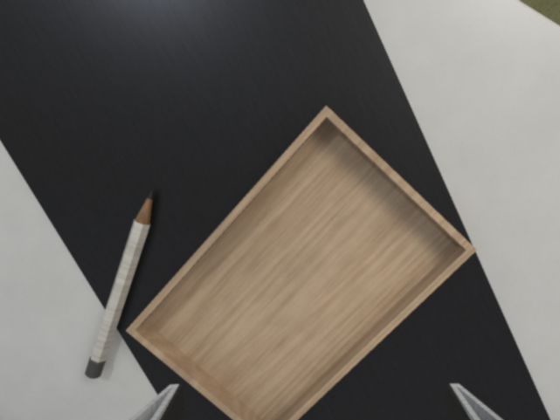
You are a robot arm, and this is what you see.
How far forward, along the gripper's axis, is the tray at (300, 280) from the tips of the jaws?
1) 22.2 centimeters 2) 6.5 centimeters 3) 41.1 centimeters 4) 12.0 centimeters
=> 4) 12.0 centimeters
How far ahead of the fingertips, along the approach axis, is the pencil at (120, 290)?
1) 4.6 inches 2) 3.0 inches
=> 1) 4.6 inches
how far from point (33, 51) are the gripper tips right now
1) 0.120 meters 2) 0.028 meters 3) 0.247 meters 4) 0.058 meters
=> 3) 0.247 meters
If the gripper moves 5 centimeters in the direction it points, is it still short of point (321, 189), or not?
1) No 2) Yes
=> 2) Yes
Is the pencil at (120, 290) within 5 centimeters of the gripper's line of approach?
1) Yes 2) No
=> 2) No
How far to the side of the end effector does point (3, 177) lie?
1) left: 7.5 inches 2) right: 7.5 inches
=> 1) left: 7.5 inches
